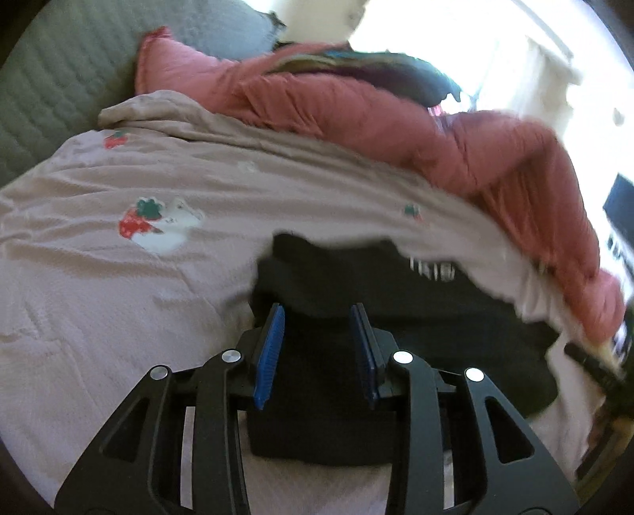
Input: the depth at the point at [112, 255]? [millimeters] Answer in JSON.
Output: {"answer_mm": 166}
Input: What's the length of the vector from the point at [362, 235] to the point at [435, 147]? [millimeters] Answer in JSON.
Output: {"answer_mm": 347}
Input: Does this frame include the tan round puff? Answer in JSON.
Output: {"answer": false}
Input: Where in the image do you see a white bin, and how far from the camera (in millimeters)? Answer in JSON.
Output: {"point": null, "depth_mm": null}
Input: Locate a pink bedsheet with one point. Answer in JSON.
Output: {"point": [119, 296]}
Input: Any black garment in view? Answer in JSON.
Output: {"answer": true}
